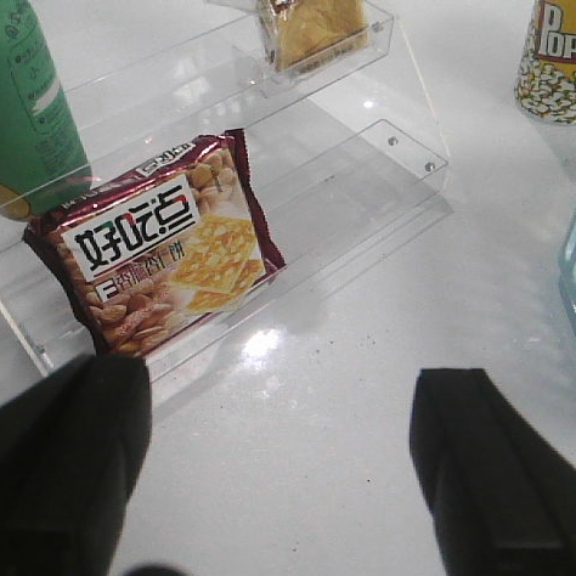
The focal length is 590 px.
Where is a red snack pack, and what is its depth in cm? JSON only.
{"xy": [164, 248], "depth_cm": 36.9}
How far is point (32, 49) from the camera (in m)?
0.300
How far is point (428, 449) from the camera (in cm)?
10.1
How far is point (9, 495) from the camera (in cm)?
7.6
